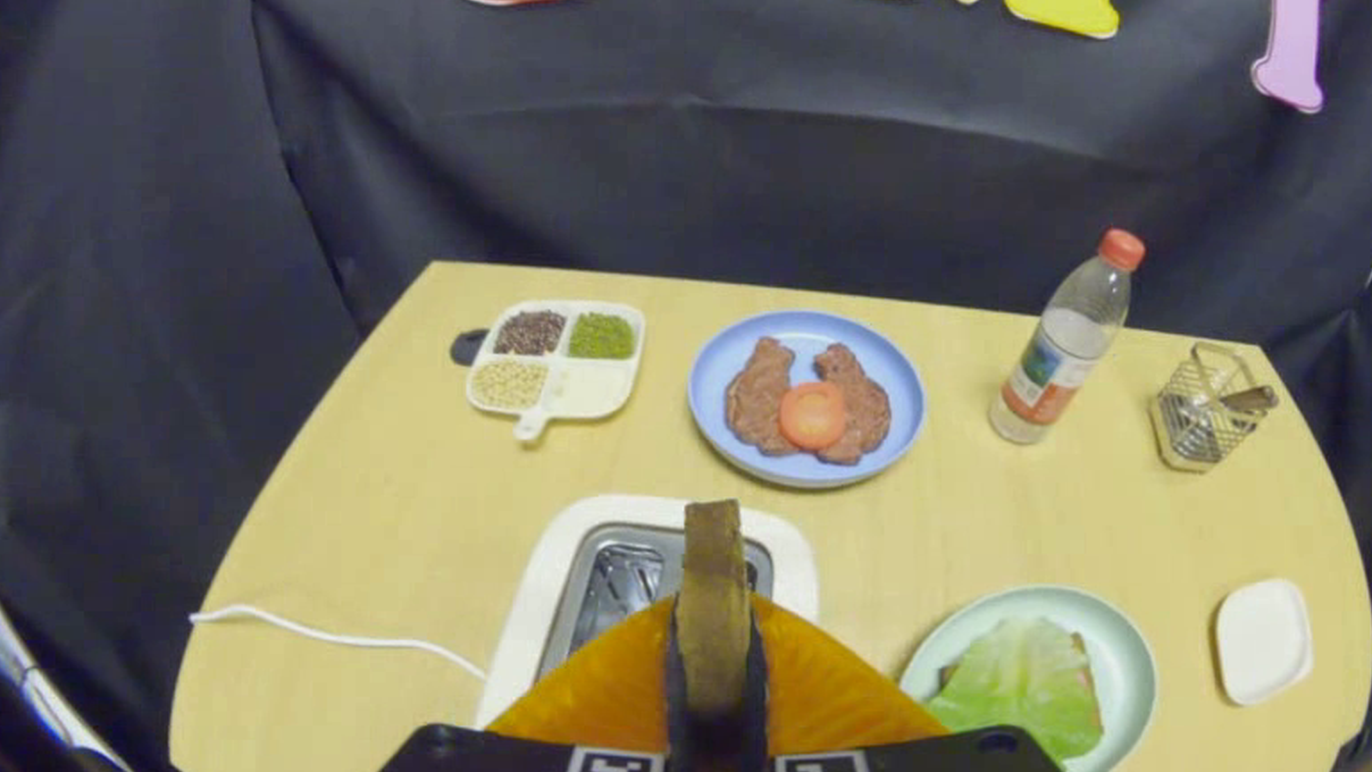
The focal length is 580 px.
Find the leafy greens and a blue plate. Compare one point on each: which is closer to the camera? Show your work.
Leafy greens: at (1020, 685), depth ≈ 27.2 cm
Blue plate: at (888, 363), depth ≈ 53.2 cm
Depths: 27.2 < 53.2
Closer to the camera: leafy greens
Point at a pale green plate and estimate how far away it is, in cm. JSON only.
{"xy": [1126, 640], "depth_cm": 28.9}
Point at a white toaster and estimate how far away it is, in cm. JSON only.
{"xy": [572, 570], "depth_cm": 21.4}
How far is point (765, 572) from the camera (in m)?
0.221
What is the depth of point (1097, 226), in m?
0.657
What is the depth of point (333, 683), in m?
0.264
